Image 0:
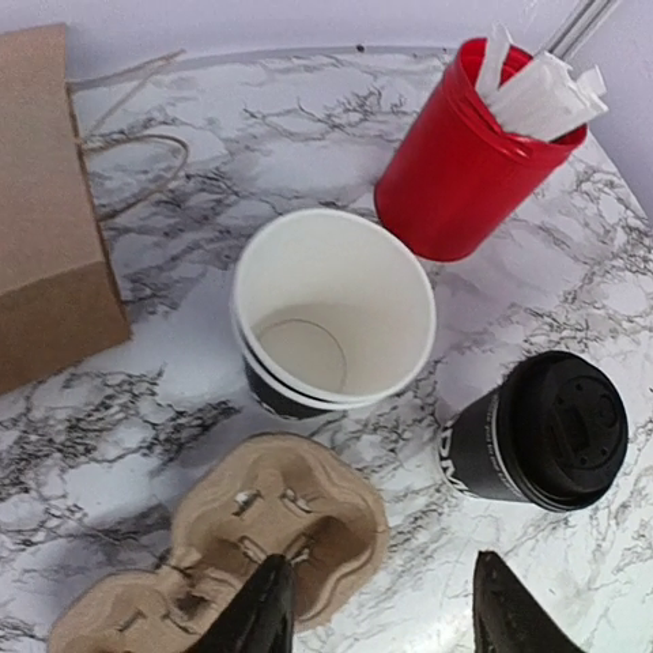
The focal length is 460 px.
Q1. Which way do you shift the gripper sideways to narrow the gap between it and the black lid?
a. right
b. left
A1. a

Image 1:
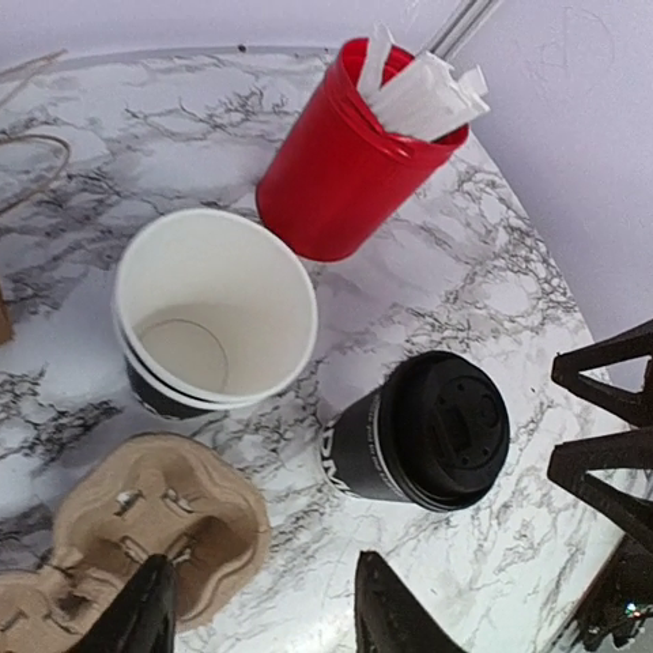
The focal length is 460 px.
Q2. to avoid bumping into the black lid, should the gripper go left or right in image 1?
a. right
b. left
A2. b

